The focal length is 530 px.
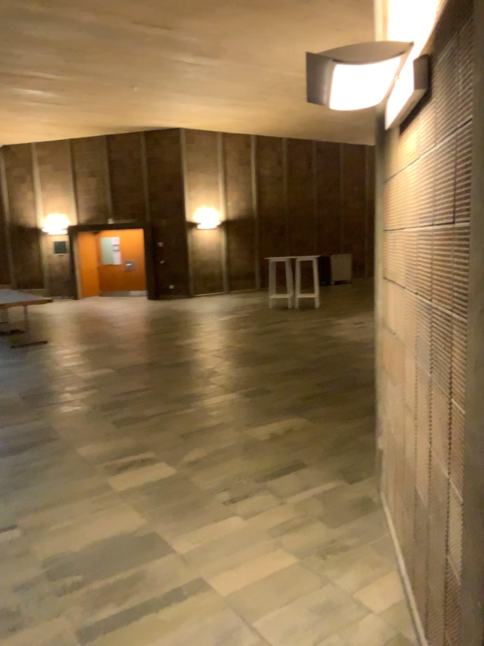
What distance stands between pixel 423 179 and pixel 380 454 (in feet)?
5.77

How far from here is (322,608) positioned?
2248 millimetres

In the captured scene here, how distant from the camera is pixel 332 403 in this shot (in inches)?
194

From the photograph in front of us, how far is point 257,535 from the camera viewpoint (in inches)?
111

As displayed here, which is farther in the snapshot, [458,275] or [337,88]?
[337,88]

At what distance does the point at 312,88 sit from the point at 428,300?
94 centimetres

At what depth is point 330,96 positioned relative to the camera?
6.82ft

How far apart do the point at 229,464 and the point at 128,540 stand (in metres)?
1.05

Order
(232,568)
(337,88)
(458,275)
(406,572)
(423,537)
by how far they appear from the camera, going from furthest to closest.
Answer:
1. (232,568)
2. (406,572)
3. (337,88)
4. (423,537)
5. (458,275)

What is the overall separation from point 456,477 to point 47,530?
2.39m

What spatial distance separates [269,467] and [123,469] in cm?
102

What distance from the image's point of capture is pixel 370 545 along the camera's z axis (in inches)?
106

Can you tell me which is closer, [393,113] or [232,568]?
[393,113]

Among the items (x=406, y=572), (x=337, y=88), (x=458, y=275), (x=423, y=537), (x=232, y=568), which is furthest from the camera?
(x=232, y=568)

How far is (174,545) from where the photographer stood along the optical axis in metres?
2.76

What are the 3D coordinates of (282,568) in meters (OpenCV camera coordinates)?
(0.19, 1.17, 2.54)

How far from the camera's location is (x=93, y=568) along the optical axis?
8.50 ft

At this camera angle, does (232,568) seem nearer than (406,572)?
No

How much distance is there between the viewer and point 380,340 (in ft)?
9.55

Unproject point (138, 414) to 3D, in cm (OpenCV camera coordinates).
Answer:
(-95, 84, 485)

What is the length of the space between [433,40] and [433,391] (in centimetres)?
109

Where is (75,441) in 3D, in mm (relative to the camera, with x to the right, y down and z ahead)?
(-1334, 959, 4250)

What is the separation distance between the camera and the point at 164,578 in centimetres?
250
